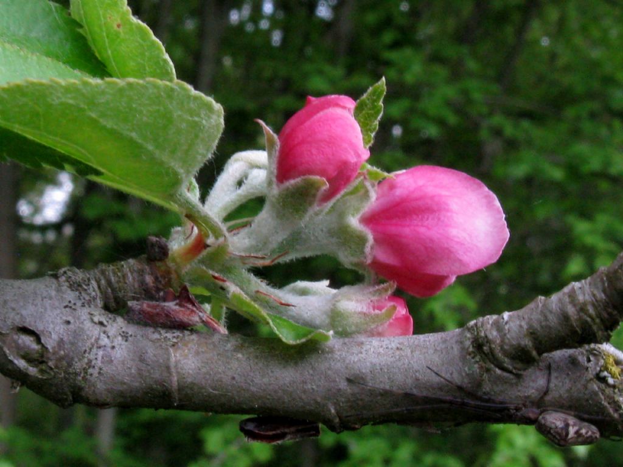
Straight-line distance, the second pink flower bud at (322, 144) to the small green leaf at (277, 321): 2.2cm.
The spot at (491, 372) and the spot at (58, 382) are 5.0cm apart.
The 3D distance between the pink petal at (414, 280) and the spot at (324, 363) comes to 1.9cm.
From where the picture was taken, the pink petal at (414, 280) is about 13.2cm away.
